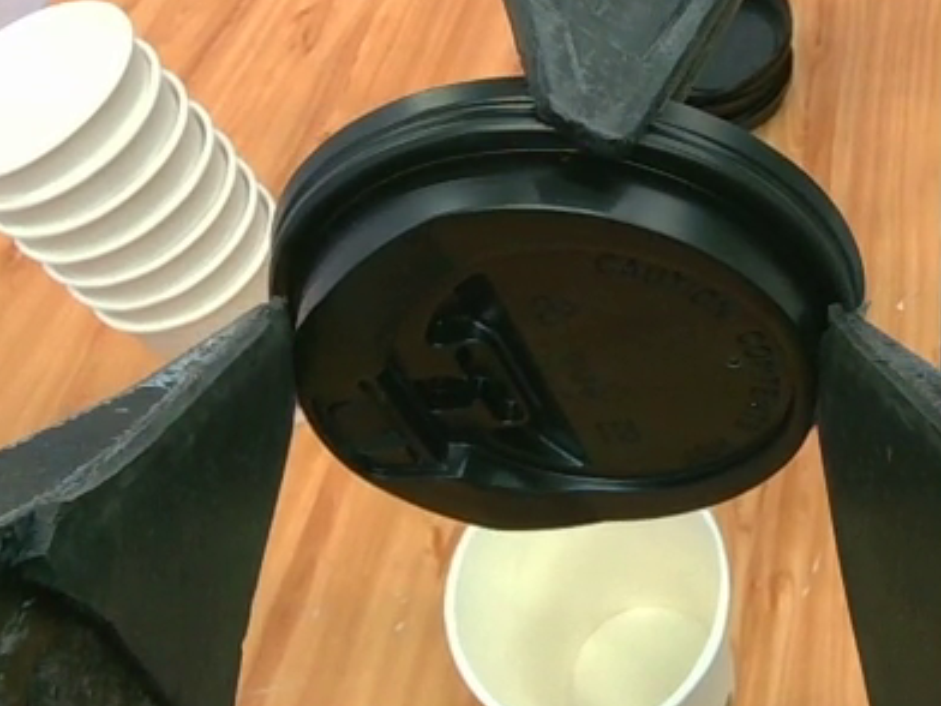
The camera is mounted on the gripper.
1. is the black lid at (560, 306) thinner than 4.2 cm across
No.
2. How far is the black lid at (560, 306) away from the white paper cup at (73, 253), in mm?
Approximately 313 mm.
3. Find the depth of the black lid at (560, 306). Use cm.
Approximately 13.9 cm.
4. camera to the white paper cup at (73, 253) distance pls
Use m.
Approximately 0.391 m.
